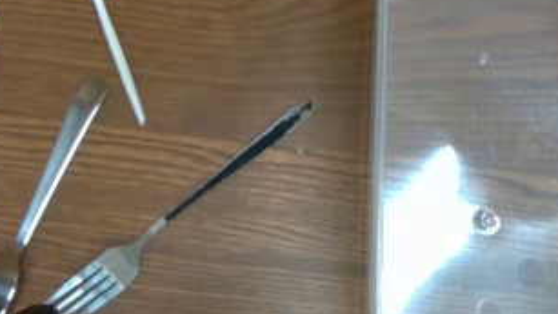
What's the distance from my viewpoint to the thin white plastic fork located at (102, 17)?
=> roughly 419 millimetres
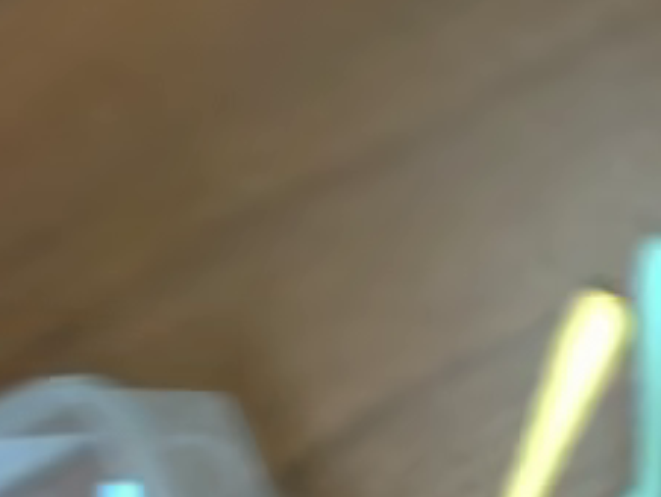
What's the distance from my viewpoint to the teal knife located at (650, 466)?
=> roughly 339 millimetres
